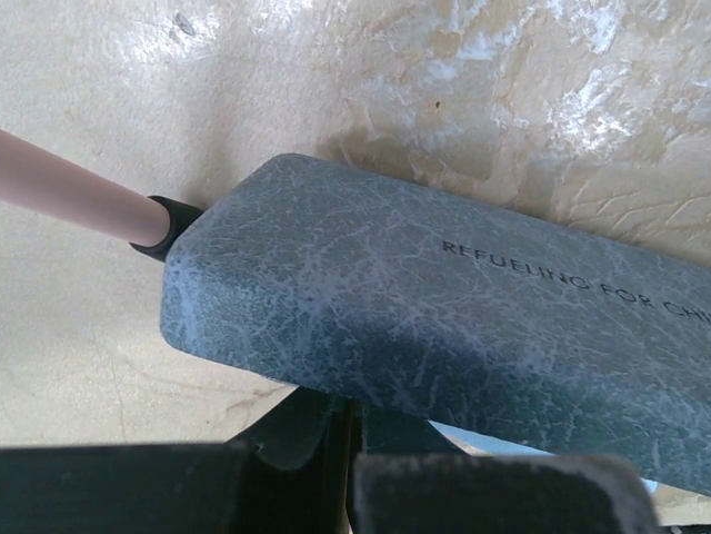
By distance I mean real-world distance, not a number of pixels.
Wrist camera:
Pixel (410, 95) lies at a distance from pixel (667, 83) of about 3 inches.
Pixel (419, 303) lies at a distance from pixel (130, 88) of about 5 inches.
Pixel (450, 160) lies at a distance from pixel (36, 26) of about 5 inches.
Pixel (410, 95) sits 5 inches from the camera.
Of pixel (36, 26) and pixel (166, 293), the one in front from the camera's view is pixel (166, 293).
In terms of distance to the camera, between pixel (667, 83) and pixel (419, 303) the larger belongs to pixel (667, 83).
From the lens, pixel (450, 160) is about 6 inches away.
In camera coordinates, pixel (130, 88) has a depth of 6 inches.
